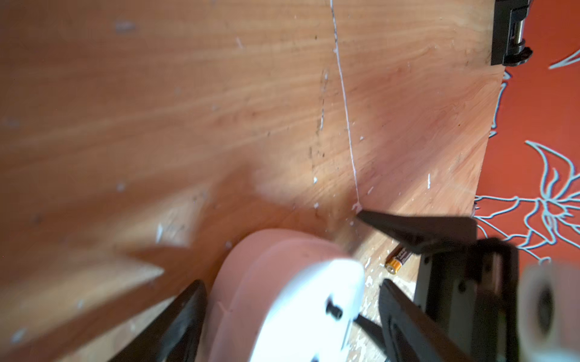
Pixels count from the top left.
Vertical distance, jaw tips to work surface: 3cm
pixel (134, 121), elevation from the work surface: 0cm
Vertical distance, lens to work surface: 9cm
